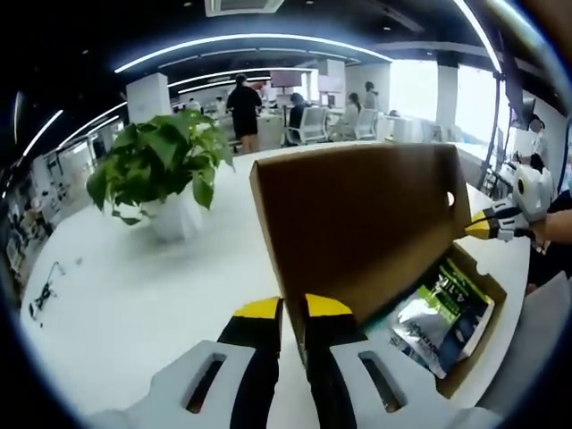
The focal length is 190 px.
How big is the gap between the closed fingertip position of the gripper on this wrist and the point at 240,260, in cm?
25.5

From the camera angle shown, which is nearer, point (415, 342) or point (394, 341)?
point (415, 342)

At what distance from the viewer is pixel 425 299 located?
185 mm

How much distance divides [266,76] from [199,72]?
2229mm

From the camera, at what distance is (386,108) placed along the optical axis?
4.375 m

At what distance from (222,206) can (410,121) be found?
16.465 ft

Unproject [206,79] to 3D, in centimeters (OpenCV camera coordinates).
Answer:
(-280.1, -432.4, 453.6)

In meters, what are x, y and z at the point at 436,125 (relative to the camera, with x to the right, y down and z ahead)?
(2.679, -1.634, 2.480)

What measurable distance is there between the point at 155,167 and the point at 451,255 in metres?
0.537

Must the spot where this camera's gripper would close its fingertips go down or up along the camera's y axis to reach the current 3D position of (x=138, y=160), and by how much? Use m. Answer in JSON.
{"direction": "up", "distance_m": 0.143}

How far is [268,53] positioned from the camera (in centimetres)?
393.5

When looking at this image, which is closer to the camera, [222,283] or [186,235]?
[222,283]

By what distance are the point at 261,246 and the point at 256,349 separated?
33.3 centimetres

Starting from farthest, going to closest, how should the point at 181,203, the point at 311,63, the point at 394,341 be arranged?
the point at 311,63, the point at 181,203, the point at 394,341

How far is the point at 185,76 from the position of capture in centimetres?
408.1

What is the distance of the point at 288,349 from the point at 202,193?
0.287m

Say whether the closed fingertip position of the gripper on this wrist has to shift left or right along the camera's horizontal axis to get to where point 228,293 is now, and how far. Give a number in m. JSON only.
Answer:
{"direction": "left", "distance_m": 0.109}

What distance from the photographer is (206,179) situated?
0.349 meters

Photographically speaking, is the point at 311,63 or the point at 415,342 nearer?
the point at 415,342

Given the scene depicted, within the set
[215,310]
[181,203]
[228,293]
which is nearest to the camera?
[215,310]

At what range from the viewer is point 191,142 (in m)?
0.347

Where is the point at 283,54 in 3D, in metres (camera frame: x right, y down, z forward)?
(-0.277, -4.725, 4.134)

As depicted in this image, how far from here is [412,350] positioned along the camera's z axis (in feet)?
0.492

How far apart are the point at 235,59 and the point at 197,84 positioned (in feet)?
5.109

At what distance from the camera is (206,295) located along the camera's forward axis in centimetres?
28.3

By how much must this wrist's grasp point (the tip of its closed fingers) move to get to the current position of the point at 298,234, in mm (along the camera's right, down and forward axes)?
(6, -37, -8)

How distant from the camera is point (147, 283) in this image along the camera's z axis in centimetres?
28.7
